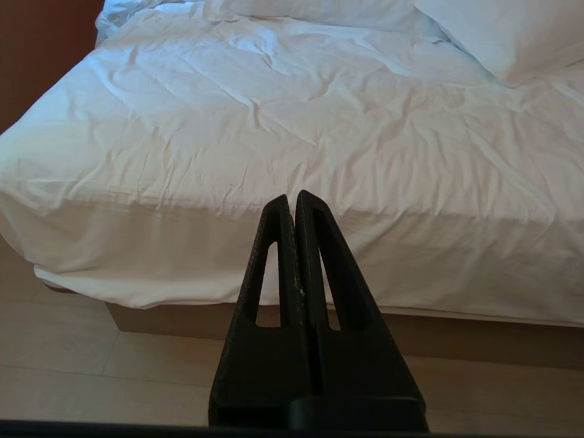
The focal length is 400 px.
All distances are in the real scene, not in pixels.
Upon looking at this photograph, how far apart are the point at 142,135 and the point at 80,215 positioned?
19.2 cm

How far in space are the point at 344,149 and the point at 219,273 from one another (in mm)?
331

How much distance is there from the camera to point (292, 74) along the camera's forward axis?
0.97 metres

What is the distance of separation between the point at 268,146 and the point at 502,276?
0.47 metres

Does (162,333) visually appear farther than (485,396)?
Yes

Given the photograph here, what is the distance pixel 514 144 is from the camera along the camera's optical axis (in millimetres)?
757

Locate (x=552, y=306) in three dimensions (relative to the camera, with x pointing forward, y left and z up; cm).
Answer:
(75.0, -46.6, -15.9)

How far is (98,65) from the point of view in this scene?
97.3 centimetres

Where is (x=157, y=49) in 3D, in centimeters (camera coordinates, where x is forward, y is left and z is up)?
(106.8, 37.6, 46.9)

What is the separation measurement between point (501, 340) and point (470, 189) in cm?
52.0

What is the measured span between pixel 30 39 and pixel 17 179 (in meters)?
1.64

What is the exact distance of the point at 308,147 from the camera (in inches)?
28.93

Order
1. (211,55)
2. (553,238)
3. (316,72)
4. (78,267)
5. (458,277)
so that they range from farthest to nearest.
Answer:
(211,55), (316,72), (78,267), (458,277), (553,238)

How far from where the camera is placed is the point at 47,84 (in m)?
1.99

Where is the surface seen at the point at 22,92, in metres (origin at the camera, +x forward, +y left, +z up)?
(1.823, 1.325, 0.620)

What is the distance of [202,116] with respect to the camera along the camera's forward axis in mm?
805

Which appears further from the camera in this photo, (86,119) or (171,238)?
(86,119)

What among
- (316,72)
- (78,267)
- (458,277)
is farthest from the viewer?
(316,72)

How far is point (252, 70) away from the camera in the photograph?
0.98 meters

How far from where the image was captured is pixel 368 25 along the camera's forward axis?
1179mm

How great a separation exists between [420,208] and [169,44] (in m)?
0.85

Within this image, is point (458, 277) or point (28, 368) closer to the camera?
point (458, 277)

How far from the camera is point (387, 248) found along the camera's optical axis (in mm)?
694
